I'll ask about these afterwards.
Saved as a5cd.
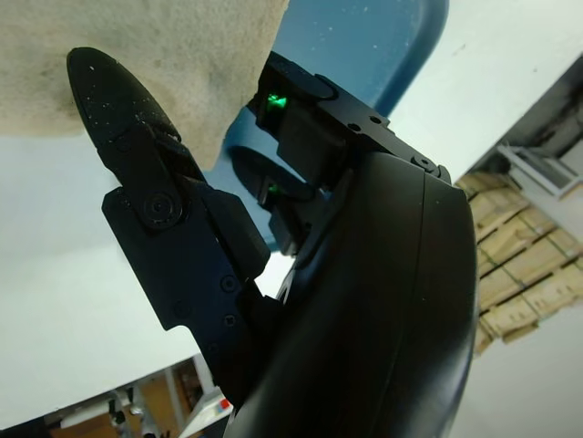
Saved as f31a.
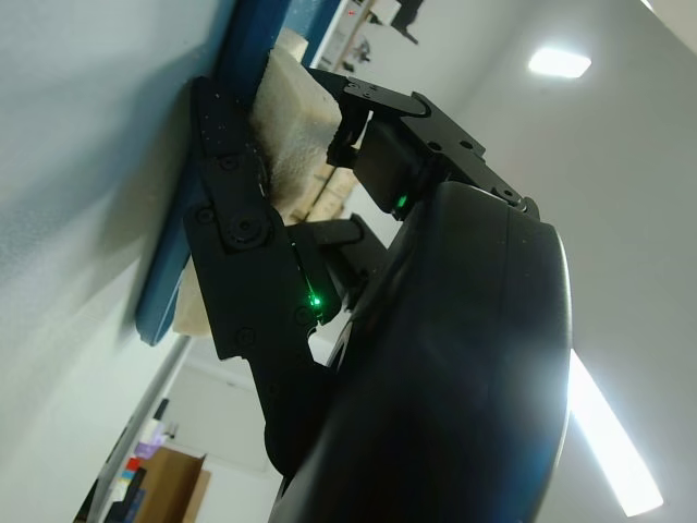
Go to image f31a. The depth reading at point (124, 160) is 8.4 cm.
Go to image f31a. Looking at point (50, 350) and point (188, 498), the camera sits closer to point (50, 350).
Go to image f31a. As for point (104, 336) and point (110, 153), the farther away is point (104, 336).
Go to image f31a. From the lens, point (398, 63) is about 373.2 cm away.
